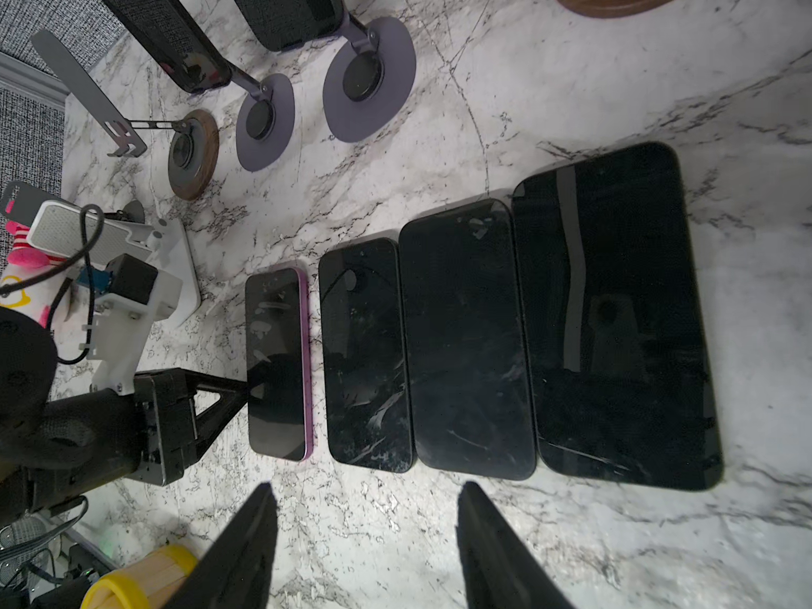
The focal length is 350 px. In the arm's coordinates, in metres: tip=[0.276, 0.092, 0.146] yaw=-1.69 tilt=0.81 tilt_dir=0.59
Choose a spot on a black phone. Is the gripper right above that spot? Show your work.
Black phone: at (471, 404)
Going straight down, the gripper lands at: (485, 421)
Gap right in the picture ≈ -0.008 m
Gap up in the picture ≈ 0.008 m
Picture right, in the arm's axes = (cos(yaw), sin(yaw)) = (cos(-1.69), sin(-1.69)) = (-0.119, -0.993)
Picture up, in the arm's axes = (-sin(yaw), cos(yaw)) = (0.993, -0.119)
Move = gap right × picture right + gap up × picture up = -0.008 × (-0.119, -0.993) + 0.008 × (0.993, -0.119) = (0.009, 0.007) m
Goal = tip + move = (0.276, 0.092) + (0.009, 0.007) = (0.285, 0.099) m
Length of the move = √(0.009² + 0.007²) = 0.011 m
Lined up (within 0.02 m)? 0.011 < 0.02, so yes
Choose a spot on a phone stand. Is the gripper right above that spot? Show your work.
Phone stand: at (373, 69)
Going straight down, the gripper lands at: (485, 421)
Gap right in the picture ≈ -0.069 m
Gap up in the picture ≈ 0.229 m
Picture right, in the arm's axes = (cos(yaw), sin(yaw)) = (cos(-1.69), sin(-1.69)) = (-0.119, -0.993)
Picture up, in the arm's axes = (-sin(yaw), cos(yaw)) = (0.993, -0.119)
Move = gap right × picture right + gap up × picture up = -0.069 × (-0.119, -0.993) + 0.229 × (0.993, -0.119) = (0.236, 0.041) m
Goal = tip + move = (0.276, 0.092) + (0.236, 0.041) = (0.512, 0.133) m
Length of the move = √(0.236² + 0.041²) = 0.240 m
Lined up (within 0.02 m)? 0.240 ≥ 0.02, so no
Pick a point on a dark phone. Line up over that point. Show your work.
Dark phone: at (285, 22)
Going straight down, the gripper lands at: (485, 421)
Gap right in the picture ≈ -0.094 m
Gap up in the picture ≈ 0.227 m
Picture right, in the arm's axes = (cos(yaw), sin(yaw)) = (cos(-1.69), sin(-1.69)) = (-0.119, -0.993)
Picture up, in the arm's axes = (-sin(yaw), cos(yaw)) = (0.993, -0.119)
Move = gap right × picture right + gap up × picture up = -0.094 × (-0.119, -0.993) + 0.227 × (0.993, -0.119) = (0.237, 0.066) m
Goal = tip + move = (0.276, 0.092) + (0.237, 0.066) = (0.513, 0.158) m
Length of the move = √(0.237² + 0.066²) = 0.246 m
Already lined up (within 0.02 m)? 0.246 ≥ 0.02, so no
